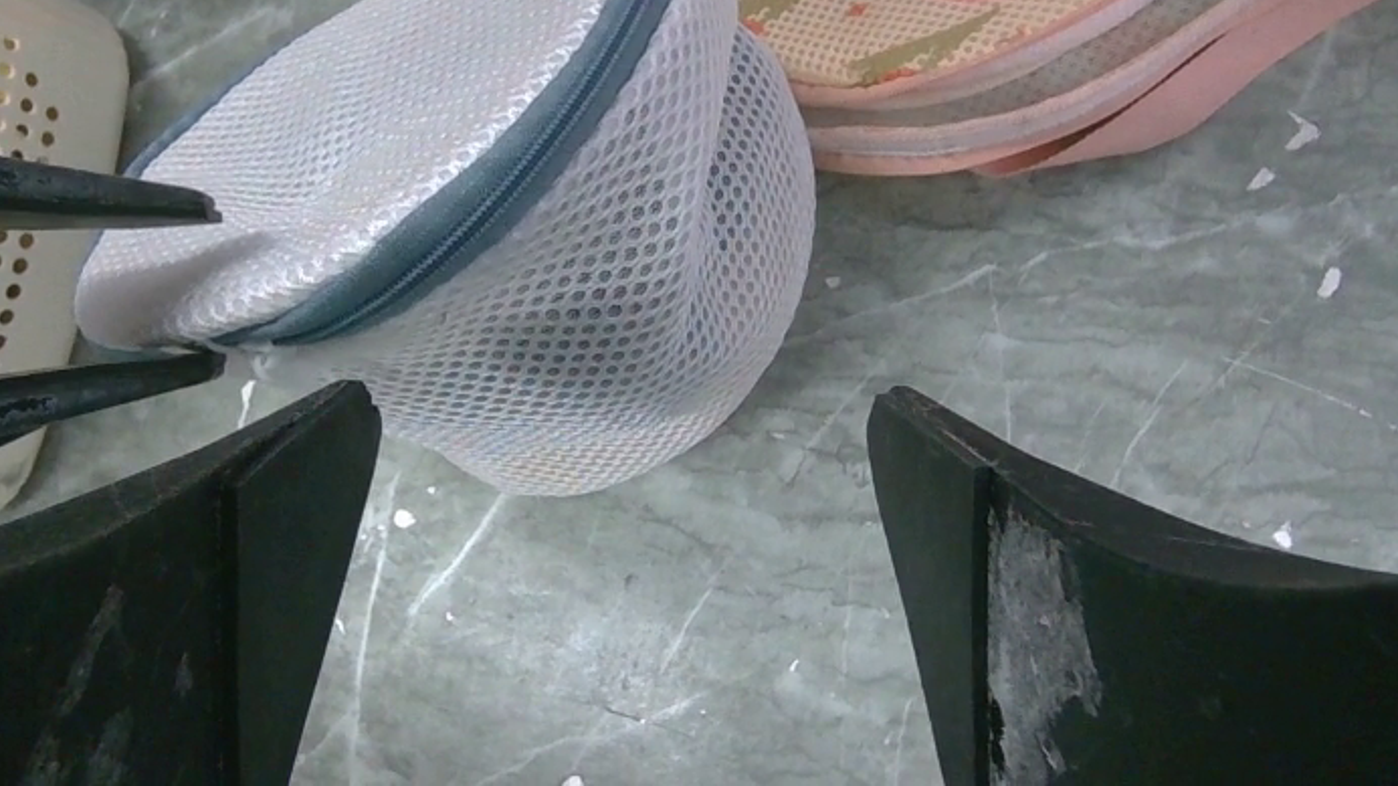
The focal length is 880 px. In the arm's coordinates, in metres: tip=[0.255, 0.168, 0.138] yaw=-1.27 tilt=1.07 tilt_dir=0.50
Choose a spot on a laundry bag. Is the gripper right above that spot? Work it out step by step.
Laundry bag: at (504, 168)
Going straight down, the gripper lands at: (784, 425)
Offset right in the image ≈ -0.015 m
Offset up in the image ≈ 0.039 m
Image right, in the arm's axes = (cos(yaw), sin(yaw)) = (cos(-1.27), sin(-1.27)) = (0.296, -0.955)
Image up, in the arm's axes = (-sin(yaw), cos(yaw)) = (0.955, 0.296)
Move = offset right × image right + offset up × image up = -0.015 × (0.296, -0.955) + 0.039 × (0.955, 0.296) = (0.033, 0.026) m
Goal = tip + move = (0.255, 0.168) + (0.033, 0.026) = (0.288, 0.194) m
Distance to move = √(0.033² + 0.026²) = 0.042 m
Lined up (within 0.02 m)? 0.042 ≥ 0.02, so no
